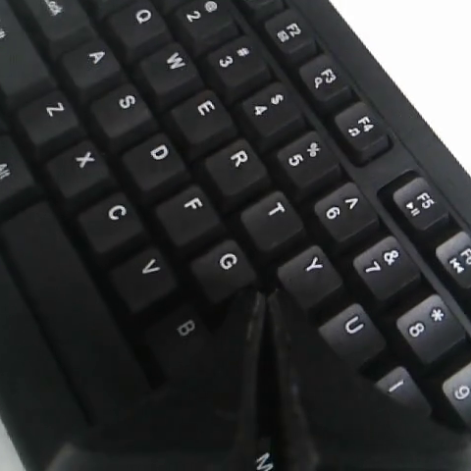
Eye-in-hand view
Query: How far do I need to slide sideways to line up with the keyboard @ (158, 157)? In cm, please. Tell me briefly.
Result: Something like 3.0 centimeters left.
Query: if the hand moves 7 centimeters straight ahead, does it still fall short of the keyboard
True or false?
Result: False
